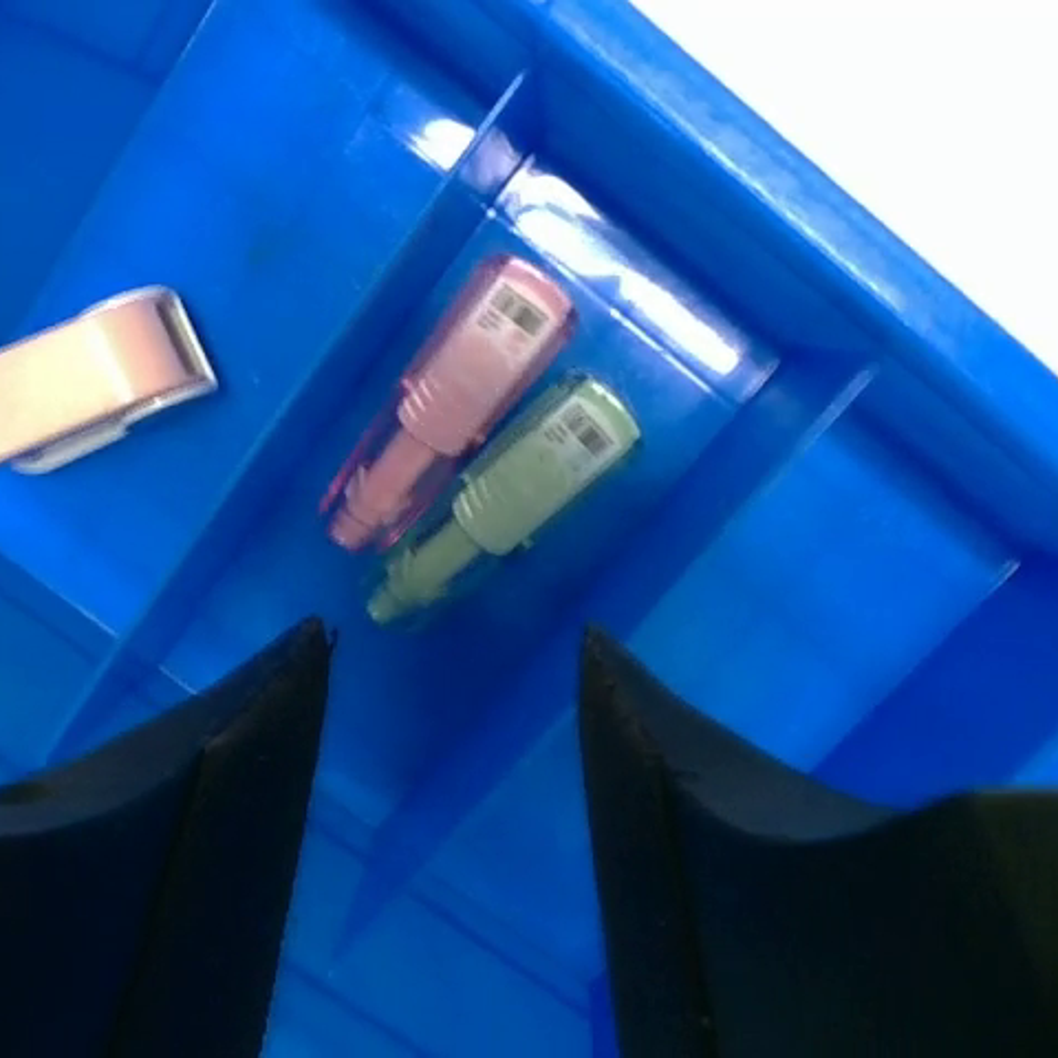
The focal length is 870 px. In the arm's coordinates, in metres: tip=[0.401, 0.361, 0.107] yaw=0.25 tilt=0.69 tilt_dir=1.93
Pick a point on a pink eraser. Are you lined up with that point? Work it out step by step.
Pink eraser: pixel (58, 389)
Spot straight below the gripper: (485, 557)
Offset right in the picture ≈ -0.090 m
Offset up in the picture ≈ 0.041 m
Picture right, in the arm's axes = (cos(yaw), sin(yaw)) = (cos(0.25), sin(0.25)) = (0.969, 0.247)
Picture up, in the arm's axes = (-sin(yaw), cos(yaw)) = (-0.247, 0.969)
Move = offset right × picture right + offset up × picture up = -0.090 × (0.969, 0.247) + 0.041 × (-0.247, 0.969) = (-0.097, 0.017) m
New position = tip + move = (0.401, 0.361) + (-0.097, 0.017) = (0.304, 0.378) m
Distance to move = √((-0.097)² + 0.017²) = 0.098 m
Lined up (within 0.02 m)? 0.098 ≥ 0.02, so no
